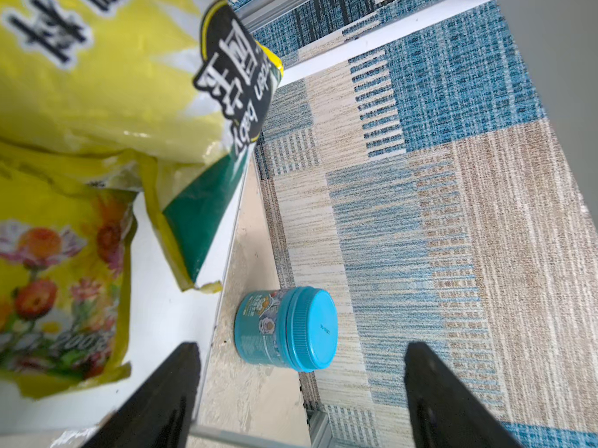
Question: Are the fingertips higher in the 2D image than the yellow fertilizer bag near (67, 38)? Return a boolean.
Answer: False

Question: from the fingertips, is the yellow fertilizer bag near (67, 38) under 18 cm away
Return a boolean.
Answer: True

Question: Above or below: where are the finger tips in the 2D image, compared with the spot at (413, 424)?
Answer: Above

